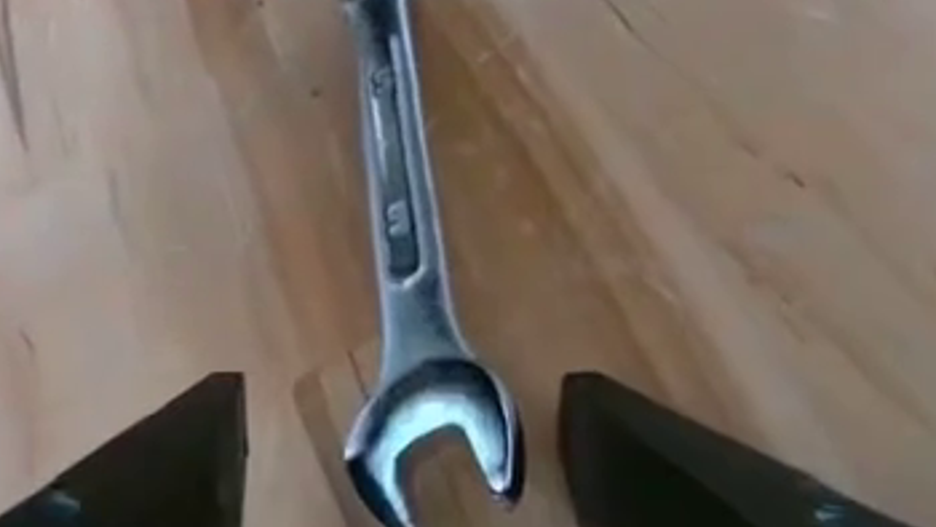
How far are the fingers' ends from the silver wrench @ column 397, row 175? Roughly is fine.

4 cm

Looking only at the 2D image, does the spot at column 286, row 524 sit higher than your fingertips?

no

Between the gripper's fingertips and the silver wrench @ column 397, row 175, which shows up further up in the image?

the silver wrench @ column 397, row 175

